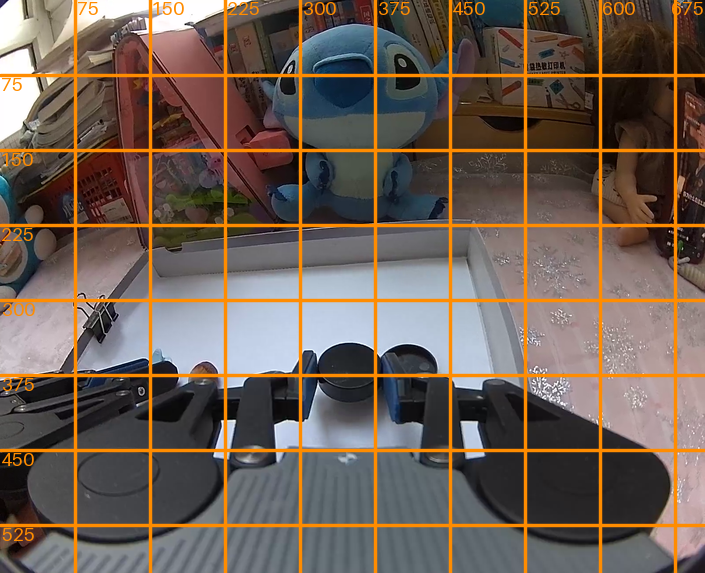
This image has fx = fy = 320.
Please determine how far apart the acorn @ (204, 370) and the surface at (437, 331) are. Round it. Measured point to point, the acorn @ (204, 370) and the surface at (437, 331) are 15cm apart.
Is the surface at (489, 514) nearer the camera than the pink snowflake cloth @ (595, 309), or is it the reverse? Checking the surface at (489, 514) against the pink snowflake cloth @ (595, 309), the one with less depth is the surface at (489, 514).
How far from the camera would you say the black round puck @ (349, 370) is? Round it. The camera depth at the black round puck @ (349, 370) is 14cm.
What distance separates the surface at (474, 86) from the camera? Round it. The range from the camera to the surface at (474, 86) is 32cm.
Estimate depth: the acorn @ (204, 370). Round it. The z-distance from the camera to the acorn @ (204, 370) is 18cm.
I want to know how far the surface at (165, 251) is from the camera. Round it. Seen from the camera, the surface at (165, 251) lies at a depth of 28cm.
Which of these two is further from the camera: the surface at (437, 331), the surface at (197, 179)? Of the surface at (437, 331) and the surface at (197, 179), the one with the larger depth is the surface at (197, 179).
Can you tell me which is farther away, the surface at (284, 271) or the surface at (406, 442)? Seen from the camera, of the surface at (284, 271) and the surface at (406, 442) the further one is the surface at (284, 271).
